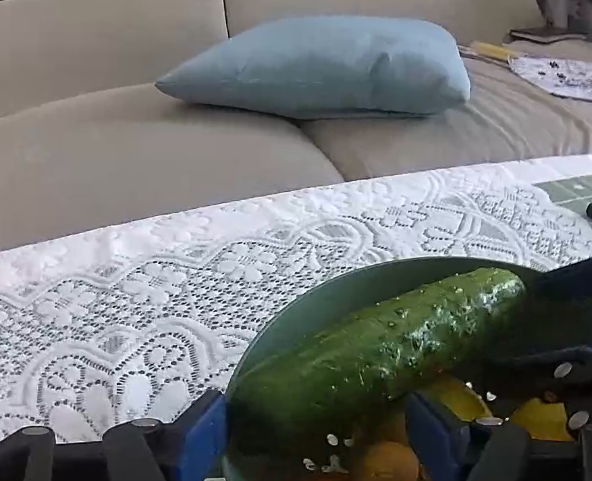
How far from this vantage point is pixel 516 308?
21.4 centimetres

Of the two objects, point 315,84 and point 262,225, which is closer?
point 262,225

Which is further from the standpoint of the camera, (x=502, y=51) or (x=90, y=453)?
(x=502, y=51)

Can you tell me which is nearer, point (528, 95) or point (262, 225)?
point (262, 225)

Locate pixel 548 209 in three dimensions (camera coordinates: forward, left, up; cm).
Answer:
(46.4, -25.4, 3.5)

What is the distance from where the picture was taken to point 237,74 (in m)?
0.682

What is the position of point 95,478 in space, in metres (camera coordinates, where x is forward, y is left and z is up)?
(0.084, 0.039, -0.045)

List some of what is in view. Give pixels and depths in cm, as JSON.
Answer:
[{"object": "sofa", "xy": [97, 53], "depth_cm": 100.5}]

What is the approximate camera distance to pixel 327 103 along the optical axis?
0.687 m

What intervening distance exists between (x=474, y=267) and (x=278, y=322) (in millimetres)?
104

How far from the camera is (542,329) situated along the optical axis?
222 millimetres

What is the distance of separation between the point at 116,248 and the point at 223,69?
36.7 centimetres

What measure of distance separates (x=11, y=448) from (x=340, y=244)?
34.8 cm

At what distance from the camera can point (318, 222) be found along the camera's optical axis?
44.6cm

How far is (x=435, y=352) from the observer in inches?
7.13

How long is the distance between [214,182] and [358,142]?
0.698 feet

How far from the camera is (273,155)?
608 millimetres

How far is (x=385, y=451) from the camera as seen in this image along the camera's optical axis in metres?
0.164
